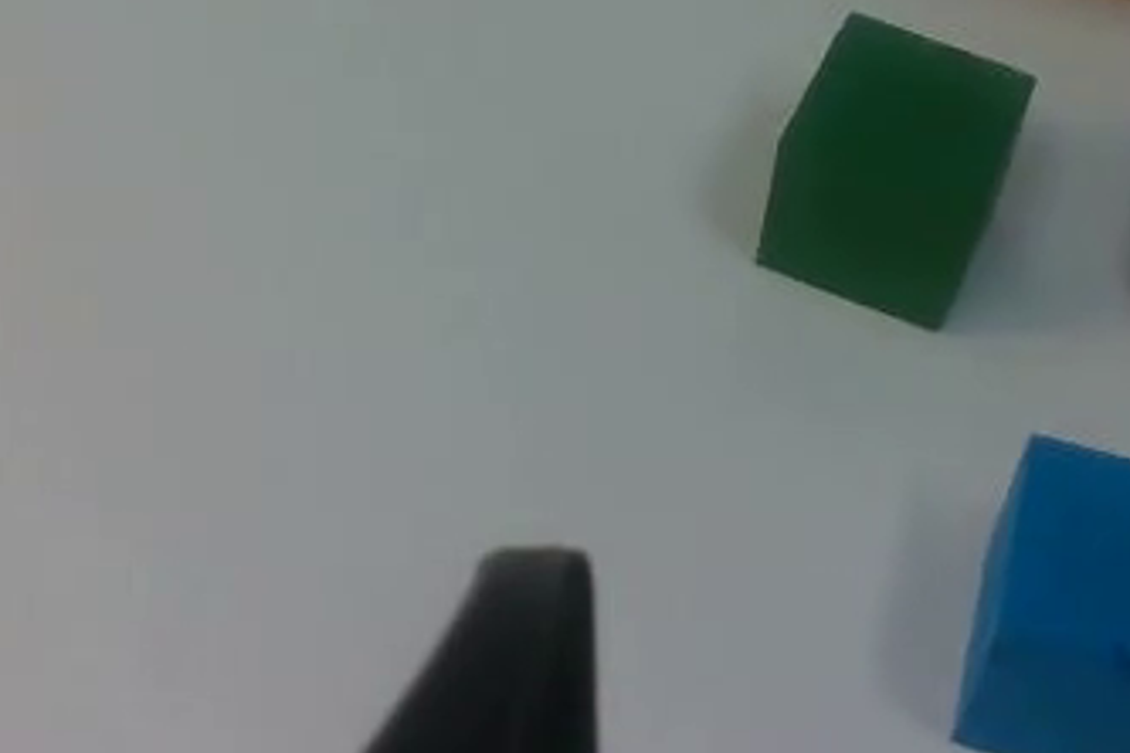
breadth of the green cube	51 millimetres
